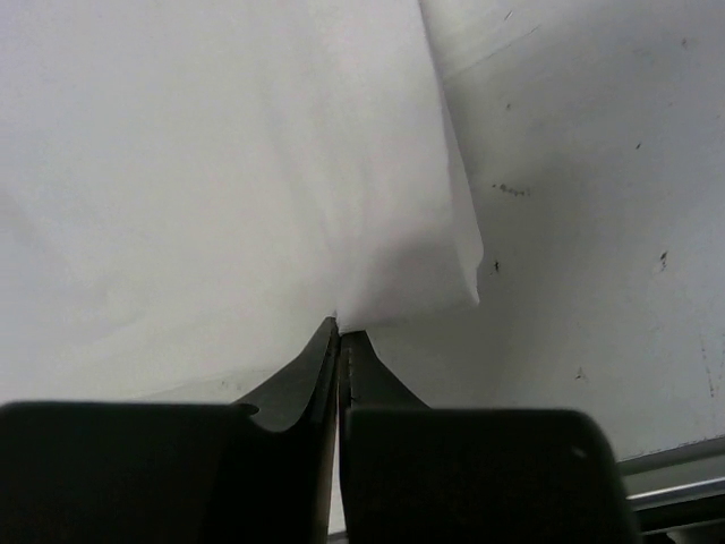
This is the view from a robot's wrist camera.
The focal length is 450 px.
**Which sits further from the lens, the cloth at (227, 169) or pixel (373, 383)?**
the cloth at (227, 169)

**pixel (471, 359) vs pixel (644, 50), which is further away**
pixel (471, 359)

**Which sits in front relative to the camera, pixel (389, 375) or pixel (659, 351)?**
pixel (389, 375)

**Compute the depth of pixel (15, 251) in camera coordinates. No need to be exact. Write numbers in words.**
sixteen centimetres

